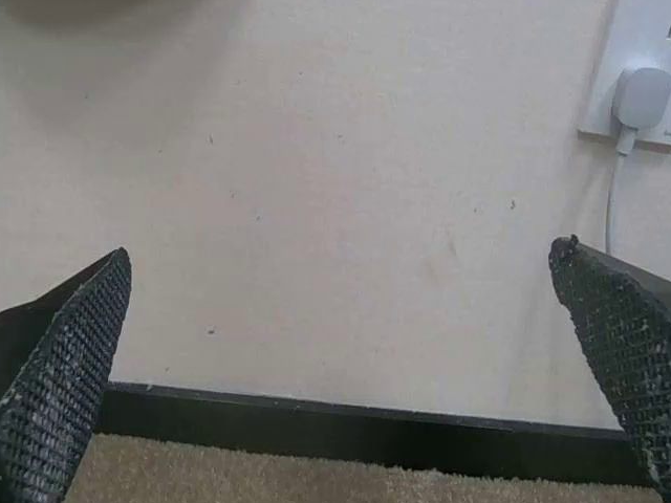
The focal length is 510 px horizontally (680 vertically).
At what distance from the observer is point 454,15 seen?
0.397 meters

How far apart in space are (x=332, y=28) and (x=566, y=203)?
0.779 ft

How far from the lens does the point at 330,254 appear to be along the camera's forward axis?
47.8 centimetres

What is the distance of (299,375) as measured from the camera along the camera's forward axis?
20.83 inches

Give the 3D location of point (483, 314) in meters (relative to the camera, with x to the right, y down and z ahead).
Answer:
(0.143, 0.046, 0.503)

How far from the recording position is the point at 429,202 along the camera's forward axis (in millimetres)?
459

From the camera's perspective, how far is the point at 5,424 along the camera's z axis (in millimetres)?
72

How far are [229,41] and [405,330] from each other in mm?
265

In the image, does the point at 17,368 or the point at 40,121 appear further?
the point at 40,121

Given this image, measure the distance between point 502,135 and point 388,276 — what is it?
138 millimetres

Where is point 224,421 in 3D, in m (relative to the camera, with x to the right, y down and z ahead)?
(-0.120, 0.138, 0.539)

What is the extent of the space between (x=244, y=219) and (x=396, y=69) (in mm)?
167

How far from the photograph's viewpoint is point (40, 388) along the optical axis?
0.082 meters

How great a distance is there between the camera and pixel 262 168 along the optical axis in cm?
44.4

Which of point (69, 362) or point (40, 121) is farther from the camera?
point (40, 121)

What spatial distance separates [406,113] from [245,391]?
27.4 centimetres

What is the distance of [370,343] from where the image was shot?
20.31 inches

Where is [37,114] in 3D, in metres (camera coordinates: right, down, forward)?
(-0.260, -0.090, 0.420)

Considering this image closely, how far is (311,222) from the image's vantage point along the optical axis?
18.32 inches

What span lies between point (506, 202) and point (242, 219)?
23.7 cm
